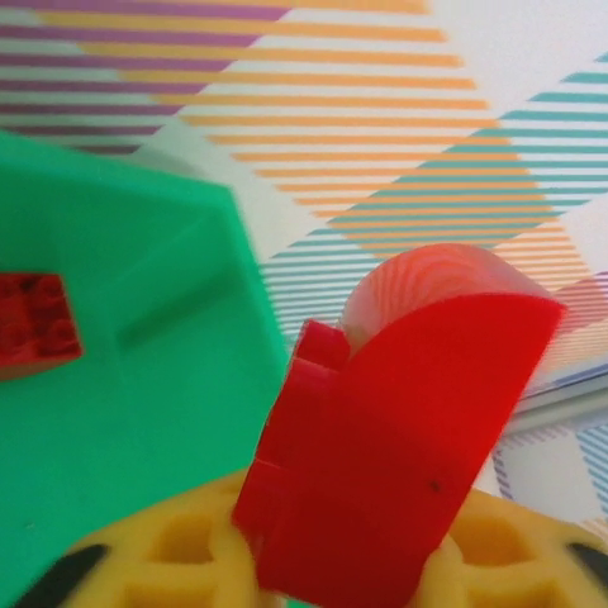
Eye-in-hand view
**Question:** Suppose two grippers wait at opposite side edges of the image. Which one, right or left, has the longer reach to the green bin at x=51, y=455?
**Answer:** right

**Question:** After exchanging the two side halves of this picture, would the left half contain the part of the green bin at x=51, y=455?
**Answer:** no

